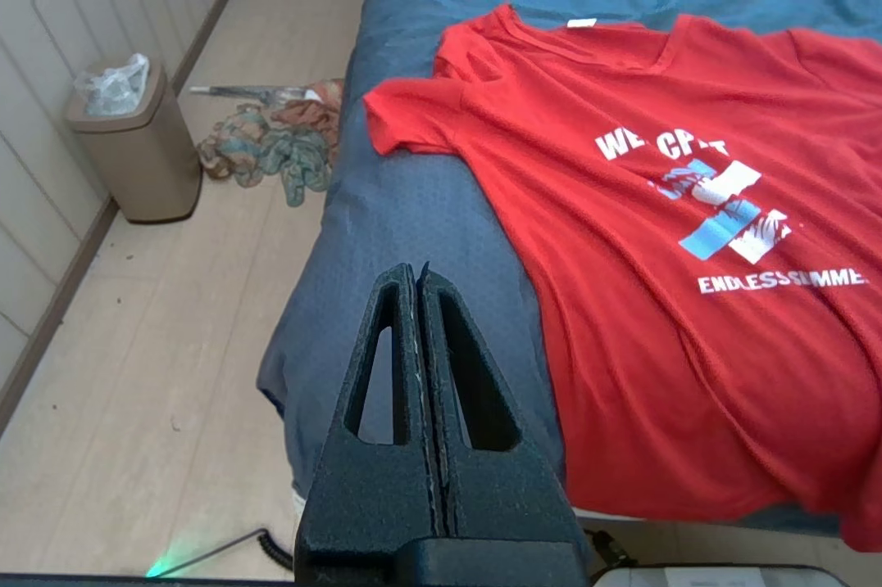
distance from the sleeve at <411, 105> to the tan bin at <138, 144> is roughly 82 cm
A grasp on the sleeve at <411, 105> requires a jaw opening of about 9 cm.
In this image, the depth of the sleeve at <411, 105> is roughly 50 cm.
